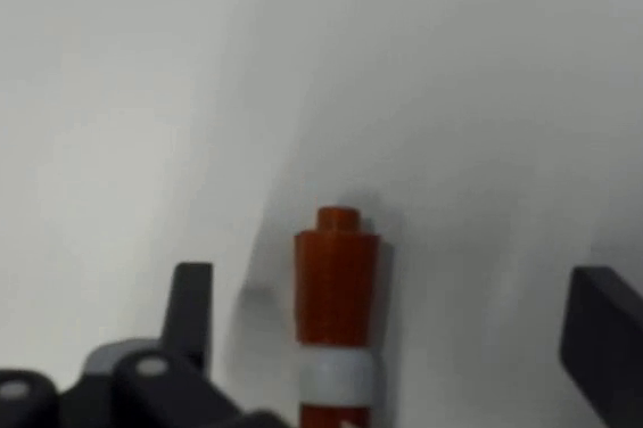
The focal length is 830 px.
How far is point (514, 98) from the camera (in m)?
0.183
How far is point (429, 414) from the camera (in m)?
0.179
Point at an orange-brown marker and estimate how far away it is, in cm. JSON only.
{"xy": [335, 252], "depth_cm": 17.2}
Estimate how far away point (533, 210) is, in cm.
18.0
